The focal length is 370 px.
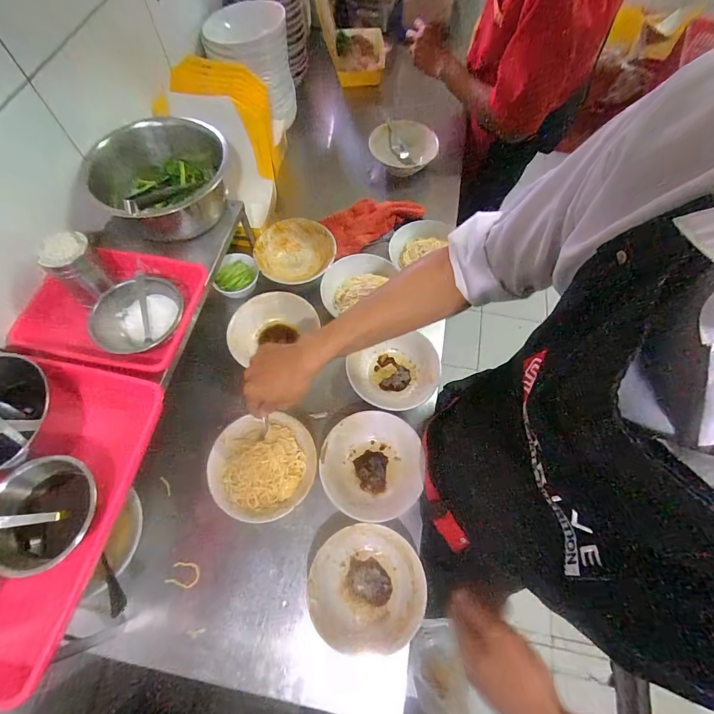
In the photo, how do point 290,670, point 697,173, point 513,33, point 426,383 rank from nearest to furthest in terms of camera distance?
point 697,173, point 290,670, point 426,383, point 513,33

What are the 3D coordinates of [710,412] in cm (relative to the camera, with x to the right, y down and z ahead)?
(16.2, 2.6, 17.0)

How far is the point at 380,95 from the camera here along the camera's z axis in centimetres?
108.5

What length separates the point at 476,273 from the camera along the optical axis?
41.6 cm

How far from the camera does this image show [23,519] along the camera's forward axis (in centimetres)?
39.5

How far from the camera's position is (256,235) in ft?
2.434

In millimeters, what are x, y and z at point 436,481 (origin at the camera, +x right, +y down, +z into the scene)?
(109, 170, 510)

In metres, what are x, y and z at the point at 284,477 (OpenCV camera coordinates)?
(-0.108, 0.178, 0.550)

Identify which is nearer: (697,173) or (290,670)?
(697,173)

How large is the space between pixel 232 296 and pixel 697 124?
2.134ft

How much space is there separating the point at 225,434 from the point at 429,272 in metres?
0.390

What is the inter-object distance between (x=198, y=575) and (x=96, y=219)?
62.9cm

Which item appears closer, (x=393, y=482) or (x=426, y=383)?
(x=393, y=482)

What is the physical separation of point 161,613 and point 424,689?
0.454m

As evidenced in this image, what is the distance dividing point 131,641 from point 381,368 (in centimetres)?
52.4

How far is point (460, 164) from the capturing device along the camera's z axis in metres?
0.927

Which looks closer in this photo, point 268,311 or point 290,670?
point 290,670

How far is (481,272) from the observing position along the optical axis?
0.411 meters

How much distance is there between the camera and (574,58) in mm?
807

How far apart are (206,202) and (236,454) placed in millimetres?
399

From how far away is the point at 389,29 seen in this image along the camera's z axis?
4.204ft

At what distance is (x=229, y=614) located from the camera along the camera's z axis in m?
0.522

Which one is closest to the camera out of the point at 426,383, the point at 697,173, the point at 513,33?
the point at 697,173
